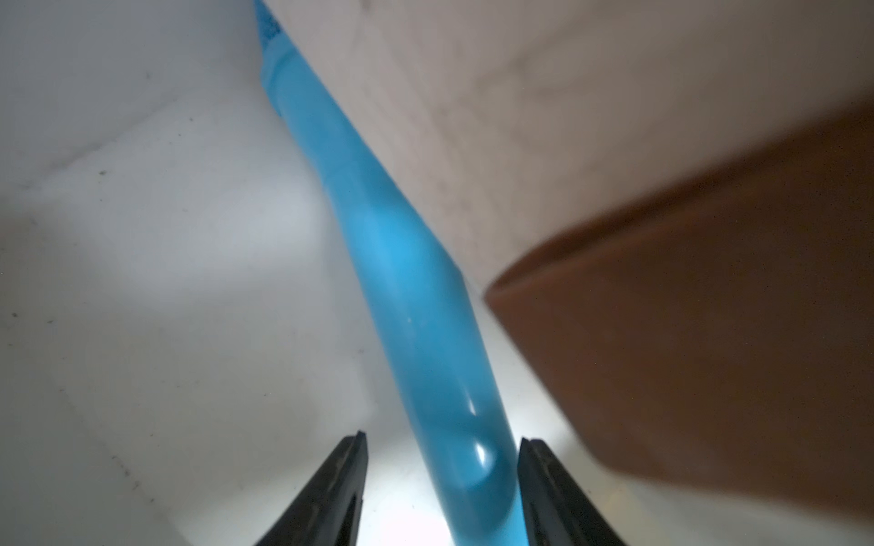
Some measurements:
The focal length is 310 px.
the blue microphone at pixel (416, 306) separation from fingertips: 4 centimetres.
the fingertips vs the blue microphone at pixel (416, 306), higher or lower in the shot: Lower.
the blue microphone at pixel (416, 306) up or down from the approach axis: Up.
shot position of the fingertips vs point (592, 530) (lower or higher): Higher.
